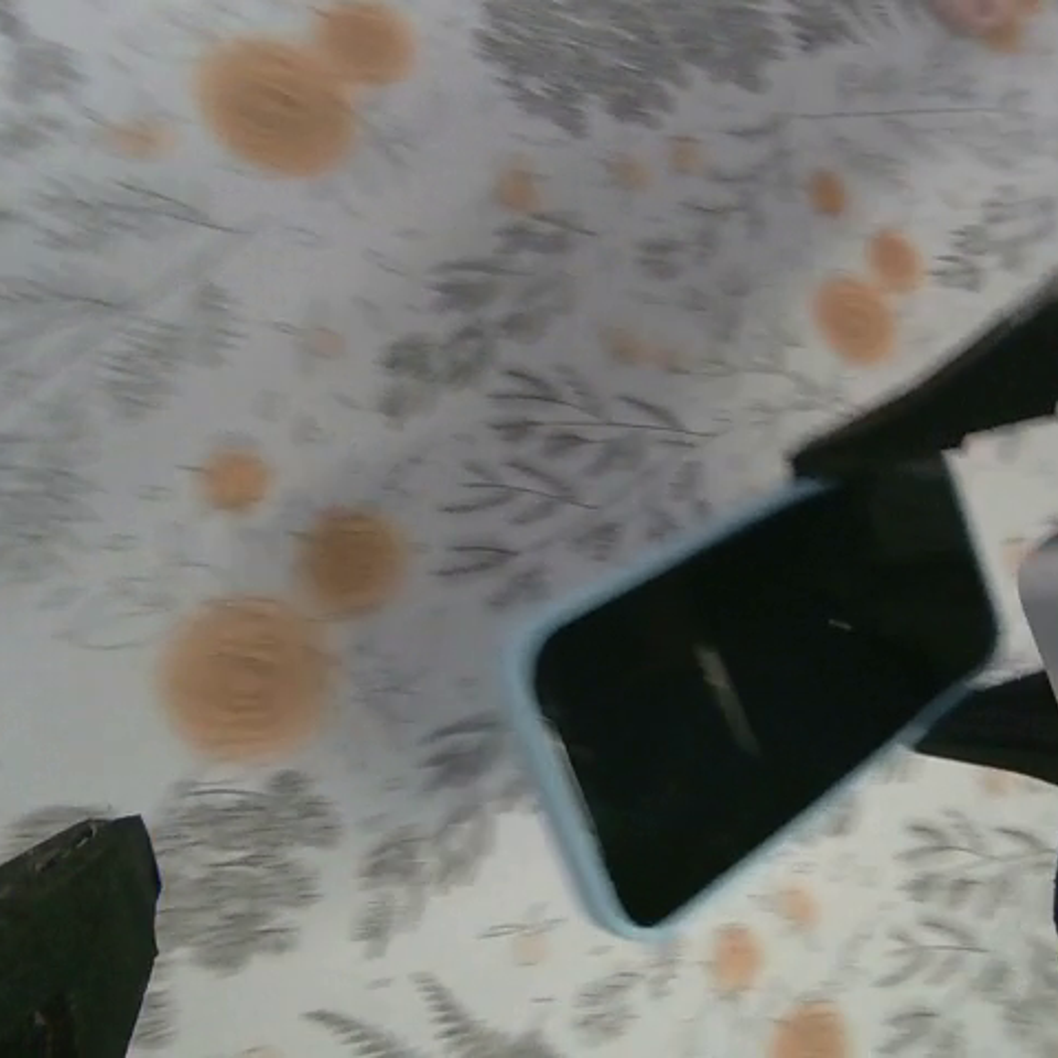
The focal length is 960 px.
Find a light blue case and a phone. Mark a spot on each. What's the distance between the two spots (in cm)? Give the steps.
Light blue case: pixel (543, 754), depth ≈ 19.5 cm
Phone: pixel (776, 651), depth ≈ 22.9 cm
Gap across the image ≈ 5.7 cm
Depth gap = 22.9 - 19.5 = 3.4 cm
Straight-line distance = √(gap across the image² + depth gap²) = √(5.7² + 3.4²) = 6.6 cm
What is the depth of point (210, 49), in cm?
28.4
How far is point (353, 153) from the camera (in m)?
0.296
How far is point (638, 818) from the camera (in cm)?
20.2
